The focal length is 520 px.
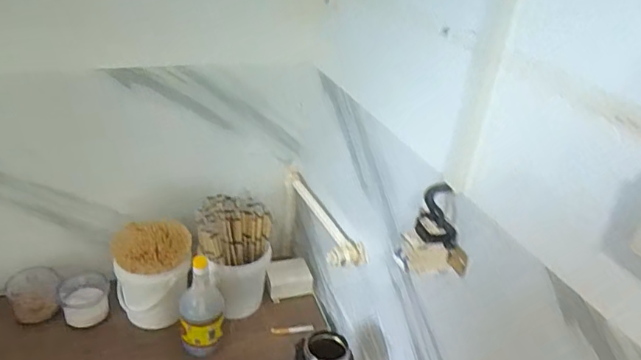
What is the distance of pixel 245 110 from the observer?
1168mm

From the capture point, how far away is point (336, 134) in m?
1.26

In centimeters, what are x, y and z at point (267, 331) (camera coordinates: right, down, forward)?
(-12.0, 33.8, 116.6)

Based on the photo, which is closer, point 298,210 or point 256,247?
point 256,247

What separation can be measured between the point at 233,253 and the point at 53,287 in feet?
1.29

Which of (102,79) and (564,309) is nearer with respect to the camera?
(564,309)

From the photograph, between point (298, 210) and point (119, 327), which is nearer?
point (119, 327)

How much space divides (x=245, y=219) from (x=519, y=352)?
57.9cm

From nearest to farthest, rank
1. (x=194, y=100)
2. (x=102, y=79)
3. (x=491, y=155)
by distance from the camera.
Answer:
(x=491, y=155), (x=102, y=79), (x=194, y=100)

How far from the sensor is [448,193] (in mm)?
720

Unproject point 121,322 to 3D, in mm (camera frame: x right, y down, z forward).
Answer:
(-441, 317, 1146)

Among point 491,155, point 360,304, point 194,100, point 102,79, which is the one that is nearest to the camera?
point 491,155

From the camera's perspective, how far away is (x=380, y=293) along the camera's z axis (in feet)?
4.00

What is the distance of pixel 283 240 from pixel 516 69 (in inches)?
34.56

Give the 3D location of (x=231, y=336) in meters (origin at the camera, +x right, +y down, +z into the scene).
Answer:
(-0.201, 0.353, 1.175)

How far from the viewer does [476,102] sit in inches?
25.86

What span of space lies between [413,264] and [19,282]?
0.90m

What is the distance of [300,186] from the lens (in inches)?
47.90

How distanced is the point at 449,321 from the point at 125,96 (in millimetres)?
754

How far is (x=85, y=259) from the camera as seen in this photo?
3.899 feet

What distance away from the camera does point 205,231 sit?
3.430 feet

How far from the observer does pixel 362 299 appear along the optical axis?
1227mm

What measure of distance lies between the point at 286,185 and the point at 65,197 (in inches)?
19.86
